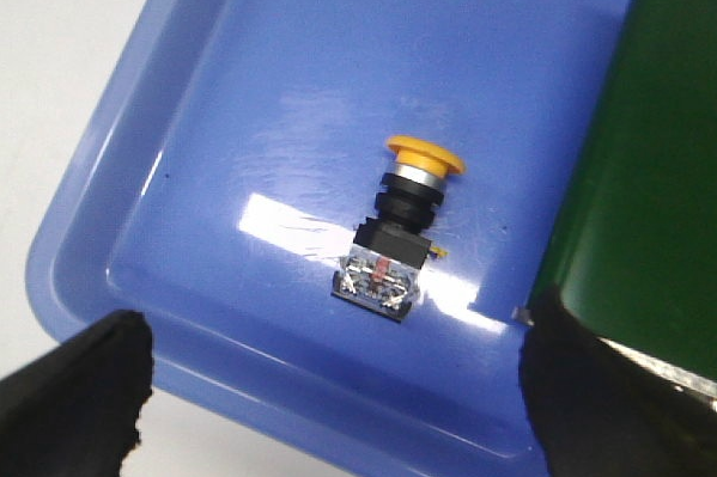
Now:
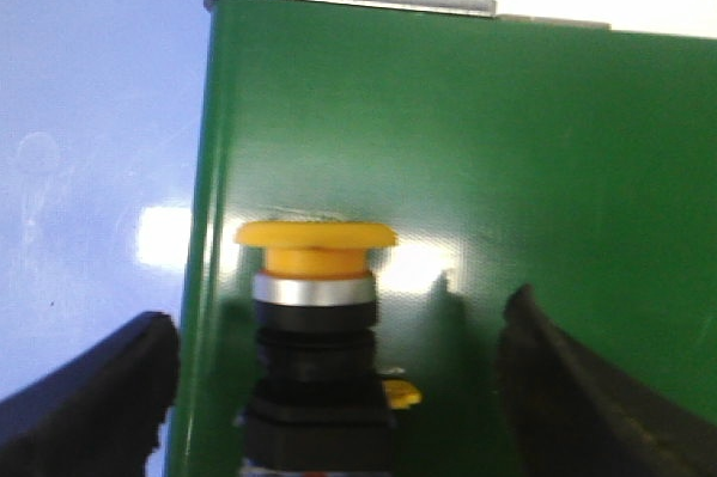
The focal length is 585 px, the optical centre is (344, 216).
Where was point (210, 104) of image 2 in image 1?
[645, 10]
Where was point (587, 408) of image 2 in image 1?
on the gripper
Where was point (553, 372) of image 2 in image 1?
on the gripper
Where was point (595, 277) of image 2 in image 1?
out of view
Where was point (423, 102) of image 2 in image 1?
out of view
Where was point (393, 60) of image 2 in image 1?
out of view
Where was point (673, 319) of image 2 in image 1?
out of view
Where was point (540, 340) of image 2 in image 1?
on the gripper
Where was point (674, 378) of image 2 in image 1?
out of view
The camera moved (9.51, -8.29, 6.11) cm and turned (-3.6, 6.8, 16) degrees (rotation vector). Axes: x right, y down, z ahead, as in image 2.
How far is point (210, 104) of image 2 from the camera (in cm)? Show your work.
Match in image 1: (645, 10)
Lens distortion: small
Without the rotation = (645, 10) rotated by (3.6, -6.8, -16) degrees = (499, -86)
Disparity in x = 499 − 210 = 289 px
Pixels from centre = 499 − 344 = 155 px
Depth = (focal length × move right − pixels from centre × move ahead) / disparity = (585 × 9.51 − 155 × 6.11) / 289 = (5563.35 − 947.05) / 289 = 4616.3 / 289 = 16.0 cm
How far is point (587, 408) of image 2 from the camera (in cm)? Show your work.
Match in image 1: it moves with the camera, so can't triangulate
Estimated depth ≈ 8.7 cm
